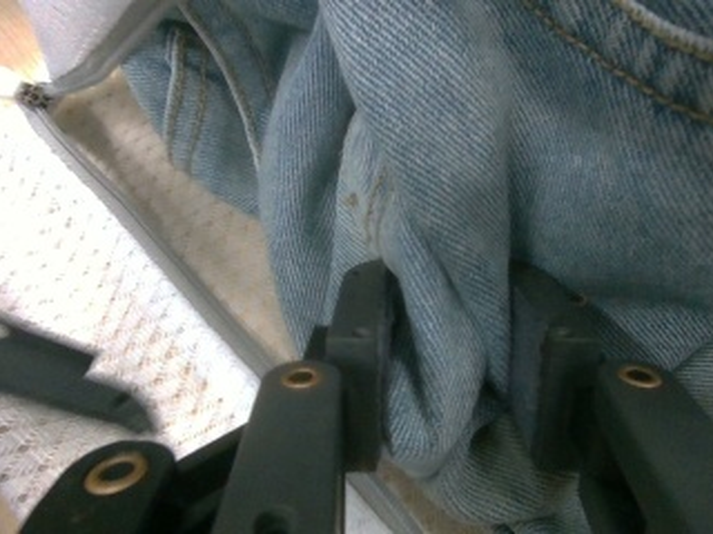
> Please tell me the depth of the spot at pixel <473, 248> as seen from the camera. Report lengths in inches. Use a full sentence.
The depth of the spot at pixel <473, 248> is 3.2 in.
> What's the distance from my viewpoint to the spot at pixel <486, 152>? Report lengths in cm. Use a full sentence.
Looking through the camera, the spot at pixel <486, 152> is about 7.6 cm away.
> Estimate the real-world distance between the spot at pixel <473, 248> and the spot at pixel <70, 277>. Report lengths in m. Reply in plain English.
Straight-line distance, the spot at pixel <473, 248> to the spot at pixel <70, 277>: 0.126 m.
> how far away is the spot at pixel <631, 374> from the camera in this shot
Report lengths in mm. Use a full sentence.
The spot at pixel <631, 374> lies at roughly 67 mm from the camera.
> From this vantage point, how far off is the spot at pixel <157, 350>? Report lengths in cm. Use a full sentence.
From the viewpoint of this photo, the spot at pixel <157, 350> is 13.9 cm away.
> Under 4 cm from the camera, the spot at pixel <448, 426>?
No
